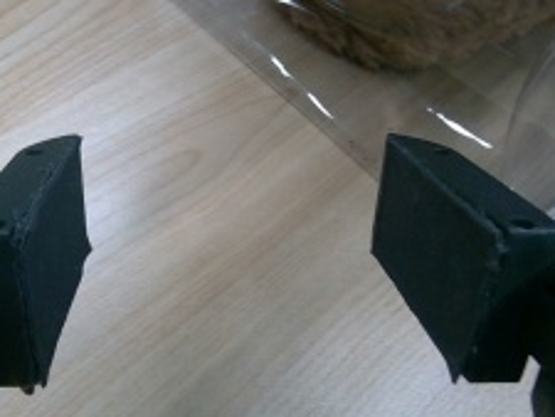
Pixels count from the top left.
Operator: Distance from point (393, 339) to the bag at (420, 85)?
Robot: That's roughly 112 millimetres.
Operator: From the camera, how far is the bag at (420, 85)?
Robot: The camera is 227 millimetres from the bag at (420, 85).
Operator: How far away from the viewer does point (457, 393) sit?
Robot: It's roughly 160 millimetres from the lens.
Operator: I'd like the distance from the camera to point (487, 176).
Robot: About 97 millimetres from the camera.
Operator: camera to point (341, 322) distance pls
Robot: That's 163 millimetres.
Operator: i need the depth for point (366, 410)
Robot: Point (366, 410) sits about 151 millimetres away.
